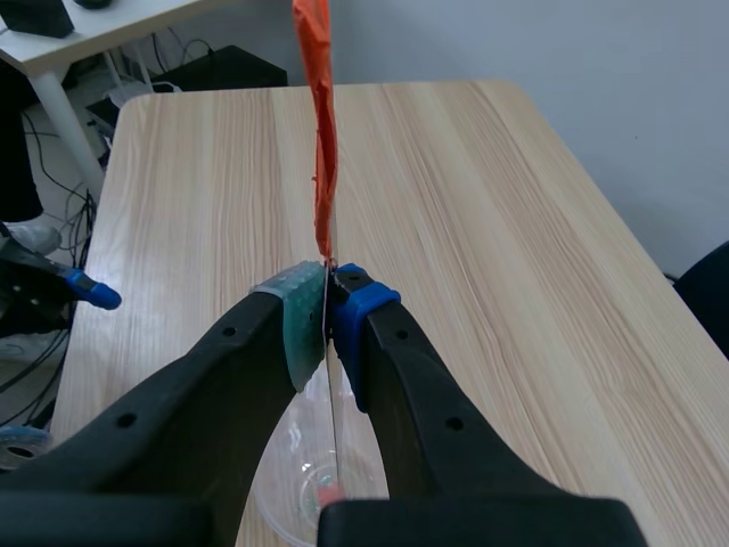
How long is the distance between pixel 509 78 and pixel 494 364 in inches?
30.79

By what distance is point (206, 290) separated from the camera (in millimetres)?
438

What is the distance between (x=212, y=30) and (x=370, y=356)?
1.485m

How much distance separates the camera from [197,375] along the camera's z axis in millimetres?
73

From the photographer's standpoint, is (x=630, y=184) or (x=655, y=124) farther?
(x=630, y=184)

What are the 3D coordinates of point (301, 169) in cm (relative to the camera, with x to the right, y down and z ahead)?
(-8.8, -12.7, 55.7)

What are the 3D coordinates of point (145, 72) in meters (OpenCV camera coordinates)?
(-0.611, -0.536, 1.188)

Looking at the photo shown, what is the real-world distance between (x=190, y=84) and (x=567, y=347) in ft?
3.534

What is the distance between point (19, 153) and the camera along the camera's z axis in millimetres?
1026

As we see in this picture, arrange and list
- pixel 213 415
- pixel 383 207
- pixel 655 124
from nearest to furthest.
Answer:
pixel 213 415 < pixel 383 207 < pixel 655 124

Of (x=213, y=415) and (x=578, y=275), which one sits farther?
(x=578, y=275)

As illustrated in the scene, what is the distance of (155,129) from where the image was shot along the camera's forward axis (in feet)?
1.932

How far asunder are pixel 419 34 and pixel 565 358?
0.924 metres

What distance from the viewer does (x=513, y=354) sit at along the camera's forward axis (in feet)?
1.359

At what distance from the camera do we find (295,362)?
10.9cm

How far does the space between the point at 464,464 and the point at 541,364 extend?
38.5 cm

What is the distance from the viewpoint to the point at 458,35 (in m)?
0.999

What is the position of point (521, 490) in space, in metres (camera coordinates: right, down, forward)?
(0.019, 0.027, 0.055)

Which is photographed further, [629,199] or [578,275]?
[629,199]

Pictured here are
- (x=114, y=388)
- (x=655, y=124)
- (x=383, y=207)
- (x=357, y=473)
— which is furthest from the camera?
(x=655, y=124)

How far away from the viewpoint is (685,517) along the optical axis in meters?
0.336

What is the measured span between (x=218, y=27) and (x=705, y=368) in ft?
4.653

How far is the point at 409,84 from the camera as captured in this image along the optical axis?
27.42 inches
